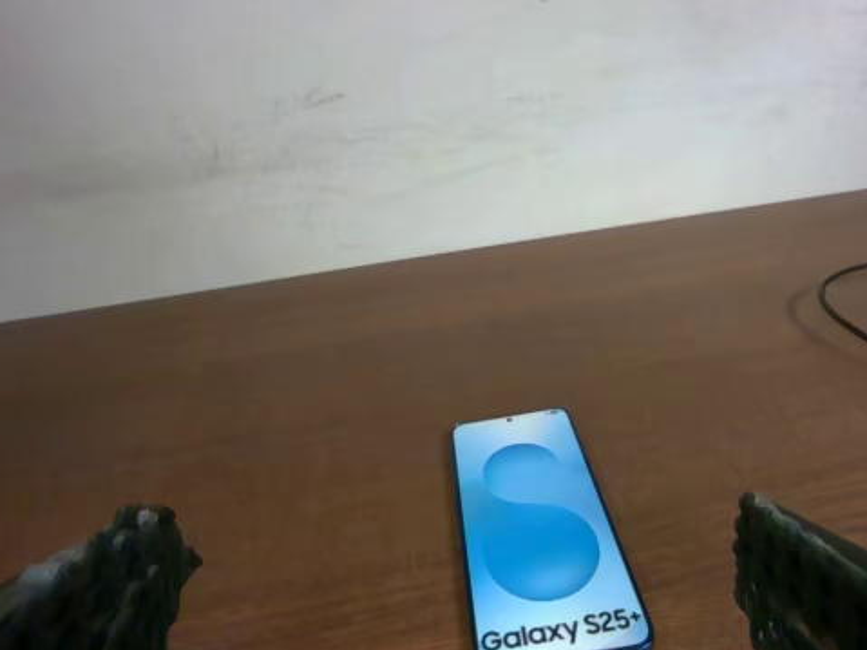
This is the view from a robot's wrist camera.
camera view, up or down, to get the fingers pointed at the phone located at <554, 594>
Down
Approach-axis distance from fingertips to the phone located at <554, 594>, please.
11.7 centimeters
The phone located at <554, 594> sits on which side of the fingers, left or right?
Right
